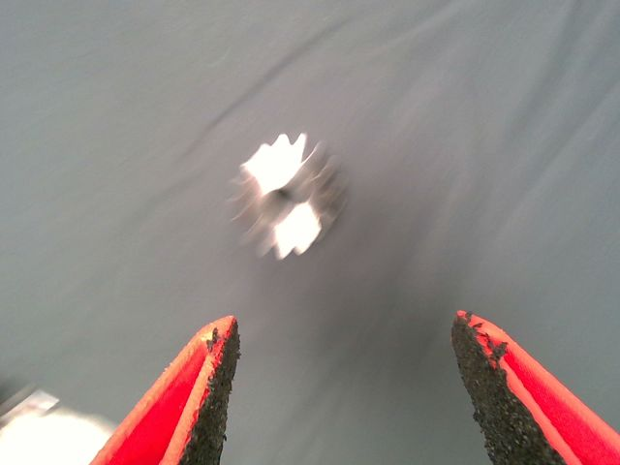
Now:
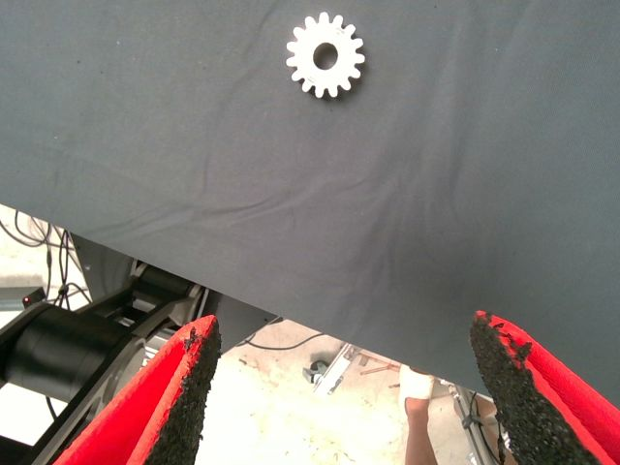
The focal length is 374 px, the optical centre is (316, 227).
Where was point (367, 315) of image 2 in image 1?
out of view
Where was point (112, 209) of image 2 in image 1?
out of view
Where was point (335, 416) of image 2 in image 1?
out of view
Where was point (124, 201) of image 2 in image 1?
out of view
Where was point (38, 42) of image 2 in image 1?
out of view
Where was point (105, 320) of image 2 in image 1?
out of view
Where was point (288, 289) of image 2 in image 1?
hidden
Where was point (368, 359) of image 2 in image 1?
hidden
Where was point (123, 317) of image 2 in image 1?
out of view
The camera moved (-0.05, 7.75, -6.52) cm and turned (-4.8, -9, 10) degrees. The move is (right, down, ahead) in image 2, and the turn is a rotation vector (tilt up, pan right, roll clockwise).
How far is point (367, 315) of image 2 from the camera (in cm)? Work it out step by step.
Match in image 1: out of view, so can't triangulate
Depth ≈ 33.3 cm
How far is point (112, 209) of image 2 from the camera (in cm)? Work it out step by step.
Match in image 1: out of view, so can't triangulate
Depth ≈ 31.4 cm
